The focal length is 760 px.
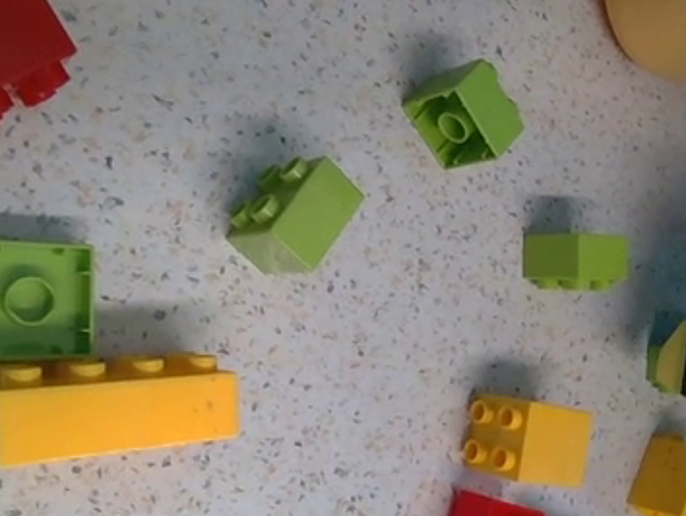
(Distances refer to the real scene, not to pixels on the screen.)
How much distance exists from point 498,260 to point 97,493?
181 millimetres

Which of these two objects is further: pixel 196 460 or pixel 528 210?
pixel 528 210

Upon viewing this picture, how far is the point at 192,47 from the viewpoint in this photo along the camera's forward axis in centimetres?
24.9

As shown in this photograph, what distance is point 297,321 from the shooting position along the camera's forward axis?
0.265 metres

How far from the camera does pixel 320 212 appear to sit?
235mm

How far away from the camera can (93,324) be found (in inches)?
8.47

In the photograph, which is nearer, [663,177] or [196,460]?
[196,460]

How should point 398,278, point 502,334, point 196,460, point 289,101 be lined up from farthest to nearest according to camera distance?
1. point 502,334
2. point 398,278
3. point 289,101
4. point 196,460

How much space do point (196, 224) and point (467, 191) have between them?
0.118m

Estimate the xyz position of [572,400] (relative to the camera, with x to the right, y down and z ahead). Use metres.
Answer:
(0.107, 0.066, 0.341)

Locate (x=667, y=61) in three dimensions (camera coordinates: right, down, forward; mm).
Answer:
(150, -91, 344)

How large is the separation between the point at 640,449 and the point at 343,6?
0.839ft

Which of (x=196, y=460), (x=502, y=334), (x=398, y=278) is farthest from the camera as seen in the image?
(x=502, y=334)

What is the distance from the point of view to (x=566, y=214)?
0.342 meters

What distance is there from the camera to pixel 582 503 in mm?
343

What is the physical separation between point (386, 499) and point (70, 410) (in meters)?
0.134

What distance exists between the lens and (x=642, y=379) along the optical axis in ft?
1.215

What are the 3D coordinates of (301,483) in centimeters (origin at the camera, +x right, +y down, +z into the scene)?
(-1.5, 8.0, 26.3)

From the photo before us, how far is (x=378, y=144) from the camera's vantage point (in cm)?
28.7

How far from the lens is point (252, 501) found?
253 millimetres

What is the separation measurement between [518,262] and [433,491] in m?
0.104

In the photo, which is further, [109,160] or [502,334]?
[502,334]

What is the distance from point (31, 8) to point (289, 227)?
0.283 ft
